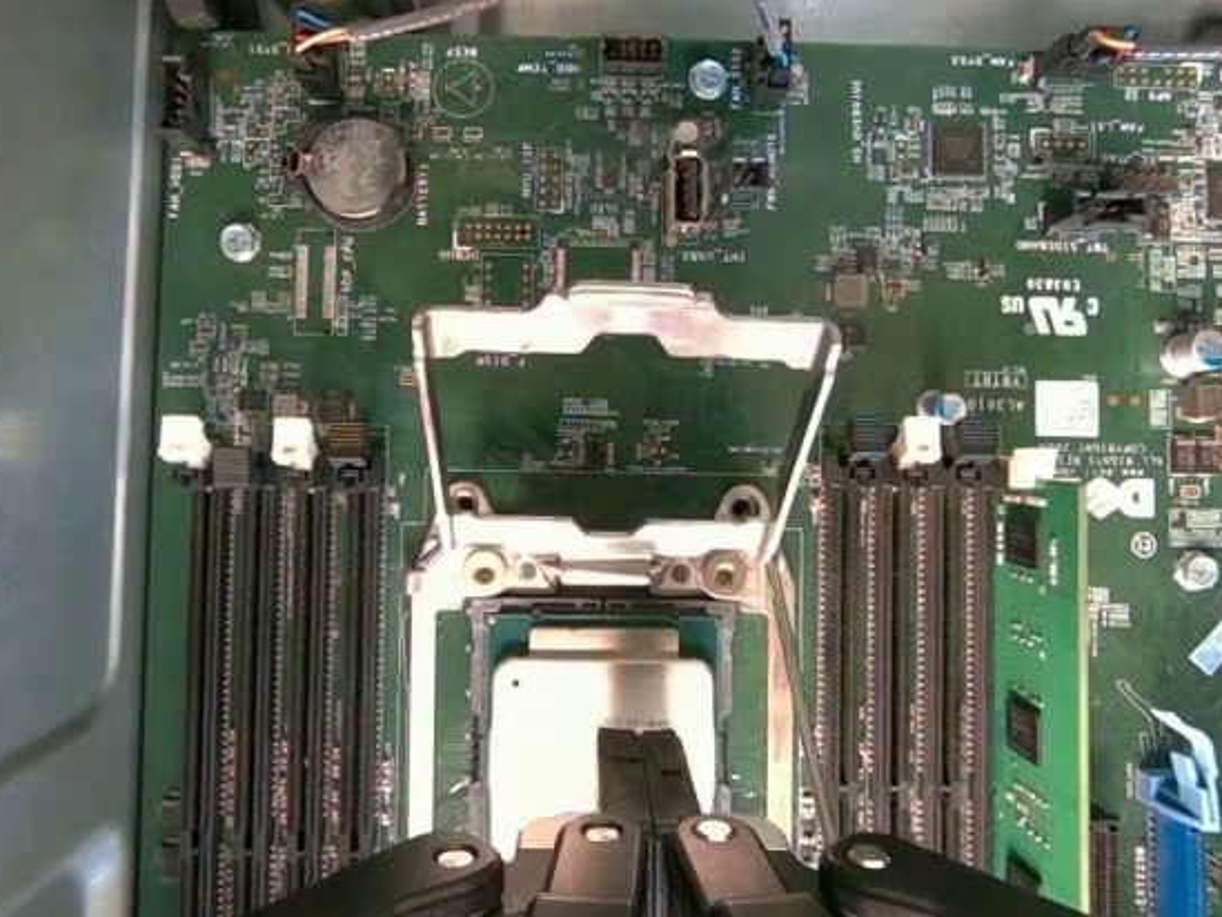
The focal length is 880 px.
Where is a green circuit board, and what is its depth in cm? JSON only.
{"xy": [924, 214], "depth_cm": 18.0}
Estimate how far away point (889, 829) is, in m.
0.170
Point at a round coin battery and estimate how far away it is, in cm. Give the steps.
Pixel: (350, 168)
Endpoints: (323, 125), (396, 217)
Span in pixels = sqrt((396 - 323)^2 + (217 - 125)^2) = 117 px
Real span ≈ 2.3 cm
Depth = focal length * real span / span in pixels = 880 * 2.3 / 117 = 17.3 cm
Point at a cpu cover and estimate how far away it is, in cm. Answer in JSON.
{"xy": [526, 328], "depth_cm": 12.4}
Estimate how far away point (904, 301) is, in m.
0.179
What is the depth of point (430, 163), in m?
0.179
